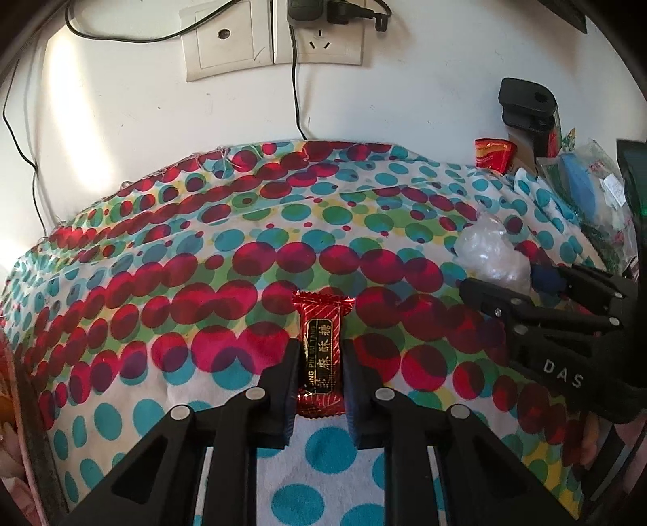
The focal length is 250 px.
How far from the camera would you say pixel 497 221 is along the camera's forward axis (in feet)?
0.467

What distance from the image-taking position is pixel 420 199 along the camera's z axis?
8.57 inches

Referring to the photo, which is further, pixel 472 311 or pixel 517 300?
pixel 472 311

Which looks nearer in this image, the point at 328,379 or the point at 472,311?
the point at 328,379

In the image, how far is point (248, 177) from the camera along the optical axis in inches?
9.38

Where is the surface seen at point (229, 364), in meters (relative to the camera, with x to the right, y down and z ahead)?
(-0.049, 0.047, 0.123)

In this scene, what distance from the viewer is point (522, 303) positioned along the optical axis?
98 millimetres

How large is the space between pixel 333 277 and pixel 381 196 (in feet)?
0.355

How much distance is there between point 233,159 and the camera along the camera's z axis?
231 millimetres

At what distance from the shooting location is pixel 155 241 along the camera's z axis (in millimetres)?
184

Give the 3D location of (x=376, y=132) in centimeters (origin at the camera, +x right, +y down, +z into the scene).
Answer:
(6.6, -16.8, 24.5)

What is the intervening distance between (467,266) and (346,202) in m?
0.116

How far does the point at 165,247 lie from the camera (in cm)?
17.9

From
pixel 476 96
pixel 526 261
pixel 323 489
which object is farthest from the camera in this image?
pixel 476 96

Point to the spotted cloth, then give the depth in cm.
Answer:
(242, 251), 17.4 cm

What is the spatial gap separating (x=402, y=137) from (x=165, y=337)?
1.023 feet

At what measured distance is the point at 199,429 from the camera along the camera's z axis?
0.059m

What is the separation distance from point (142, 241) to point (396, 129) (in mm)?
296
